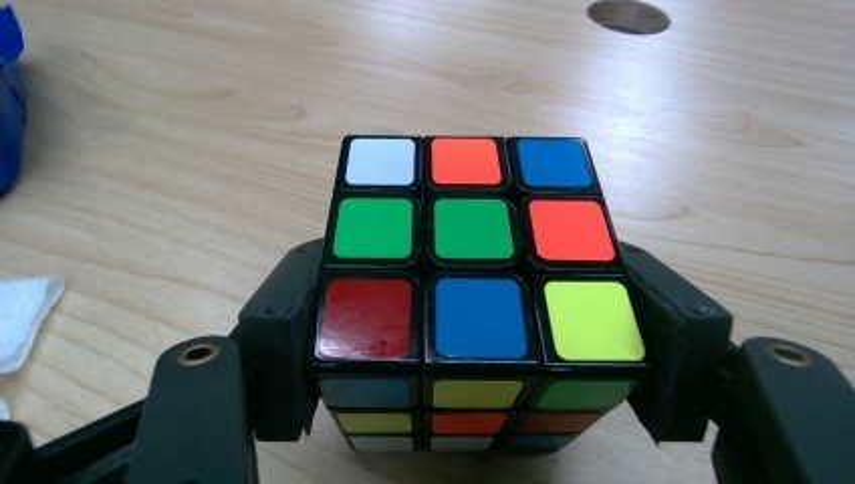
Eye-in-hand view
What's the z-distance of the cube from the camera?
(A) 5.6 inches
(B) 3.0 inches
B

I'm about to grab the cube. How wide is it?
(A) 2.0 inches
(B) 1.1 inches
(C) 0.3 inches
(D) 0.6 inches
A

